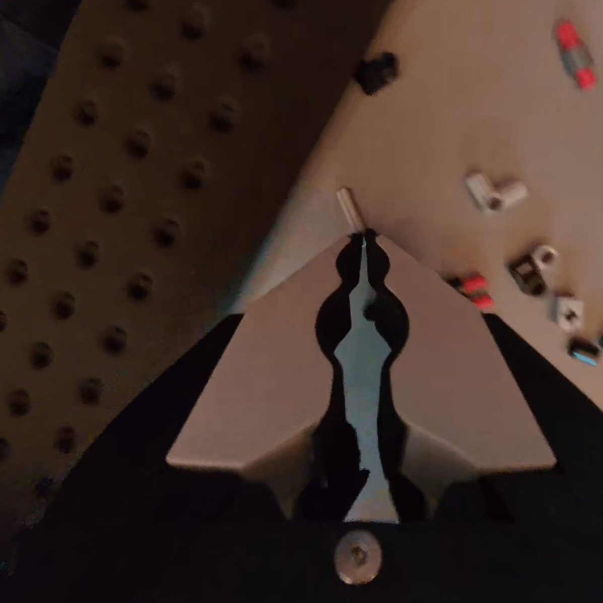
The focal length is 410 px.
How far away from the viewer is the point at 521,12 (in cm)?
12.8

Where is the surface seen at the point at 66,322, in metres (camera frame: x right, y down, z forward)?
(-0.083, 0.007, 0.165)

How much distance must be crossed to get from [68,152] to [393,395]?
14.6cm

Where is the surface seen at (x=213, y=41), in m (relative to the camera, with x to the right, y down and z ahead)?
(-0.027, -0.087, 0.135)

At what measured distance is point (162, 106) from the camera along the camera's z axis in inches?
5.64

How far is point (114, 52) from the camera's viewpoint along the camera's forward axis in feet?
0.48

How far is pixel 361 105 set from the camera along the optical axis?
14.8 cm

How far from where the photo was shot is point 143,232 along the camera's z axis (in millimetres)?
151

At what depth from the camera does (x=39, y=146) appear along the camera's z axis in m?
0.16

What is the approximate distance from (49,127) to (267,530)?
0.16 meters

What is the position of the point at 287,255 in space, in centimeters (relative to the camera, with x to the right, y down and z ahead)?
(-0.3, -1.9, 16.3)

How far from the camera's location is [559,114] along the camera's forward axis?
0.13 m

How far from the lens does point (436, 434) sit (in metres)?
0.07

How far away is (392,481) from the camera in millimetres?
161
